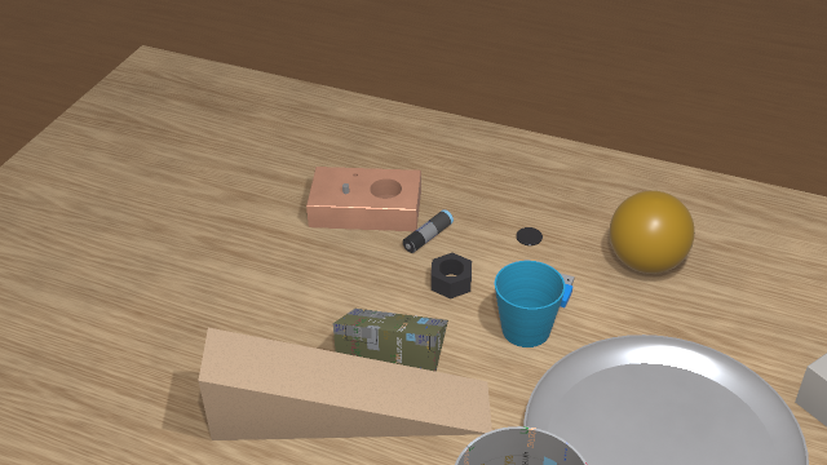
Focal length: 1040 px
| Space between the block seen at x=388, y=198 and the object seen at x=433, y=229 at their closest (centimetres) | 0.5 |
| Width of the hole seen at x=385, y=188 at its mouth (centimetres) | 2.7 |
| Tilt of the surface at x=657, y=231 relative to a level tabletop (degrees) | 49 |
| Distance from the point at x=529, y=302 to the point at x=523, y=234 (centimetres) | 9.1 |
